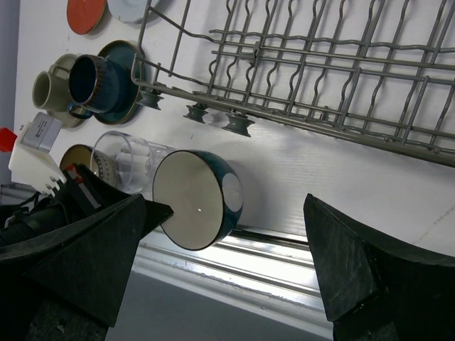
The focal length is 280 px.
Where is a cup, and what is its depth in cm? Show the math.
Position in the image: (100, 81)
Edges: (69, 86), (128, 88)
Span in the image = √((128 - 69)² + (88 - 86)²) = 59 px
Actual span ≈ 9.2 cm
Depth = focal length · actual span / span in the image = 280 · 9.2 / 59 = 43.7 cm
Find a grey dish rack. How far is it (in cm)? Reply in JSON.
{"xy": [264, 50], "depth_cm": 33.7}
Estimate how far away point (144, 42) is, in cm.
44.7
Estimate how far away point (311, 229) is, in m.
0.137
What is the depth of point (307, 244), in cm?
30.9
